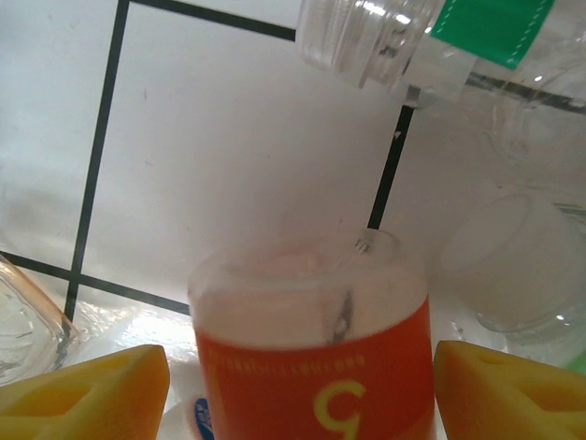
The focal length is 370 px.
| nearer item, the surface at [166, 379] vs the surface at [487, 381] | surface at [487, 381] |
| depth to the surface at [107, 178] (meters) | 0.13 |
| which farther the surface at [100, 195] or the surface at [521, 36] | surface at [100, 195] |
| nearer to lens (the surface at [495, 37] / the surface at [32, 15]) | surface at [495, 37] |
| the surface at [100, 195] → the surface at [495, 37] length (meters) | 0.13 |
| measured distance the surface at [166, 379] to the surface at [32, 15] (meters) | 0.13 |
